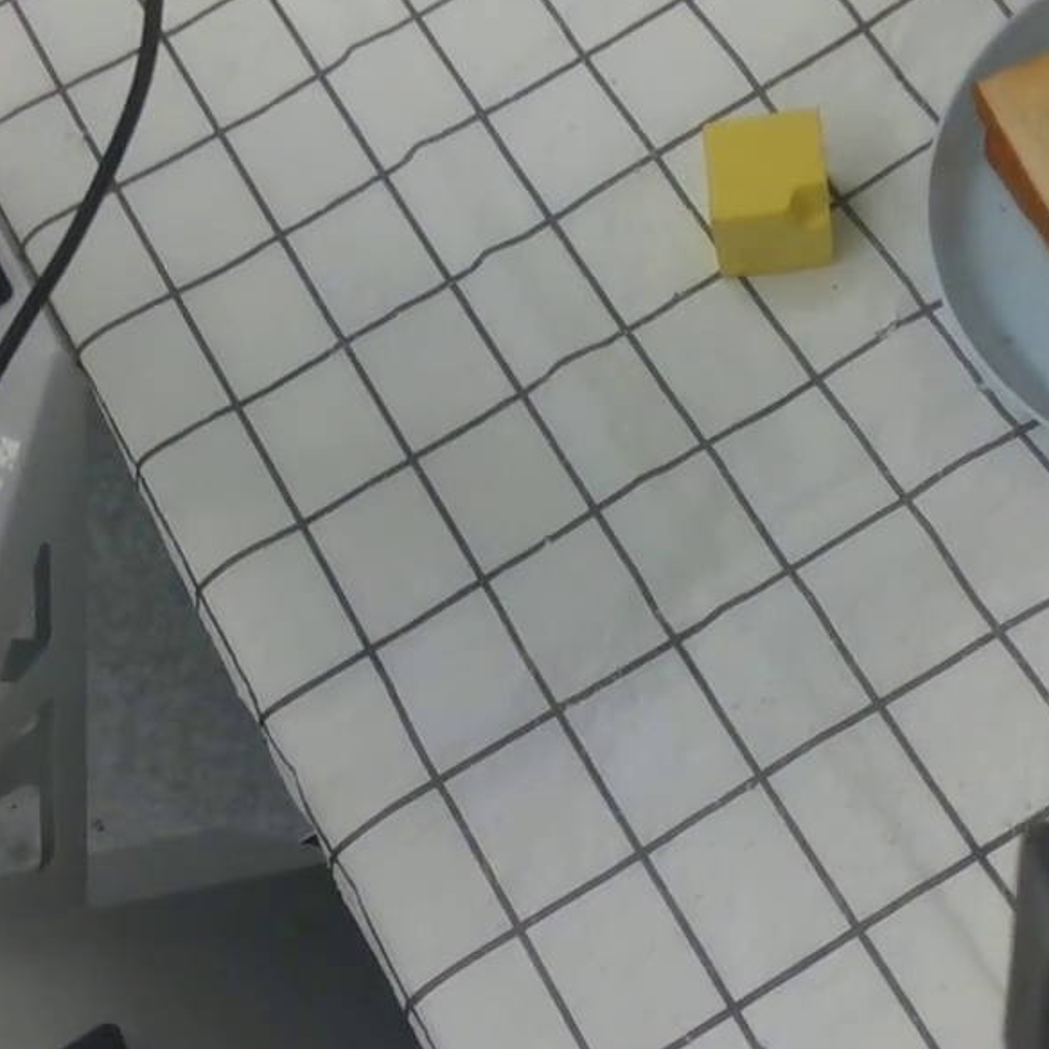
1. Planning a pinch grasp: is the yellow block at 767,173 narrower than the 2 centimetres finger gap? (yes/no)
No
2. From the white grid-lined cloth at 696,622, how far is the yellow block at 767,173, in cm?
13.5 centimetres
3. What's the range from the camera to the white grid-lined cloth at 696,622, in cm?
47.6 centimetres
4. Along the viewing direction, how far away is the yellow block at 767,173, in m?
0.485 metres
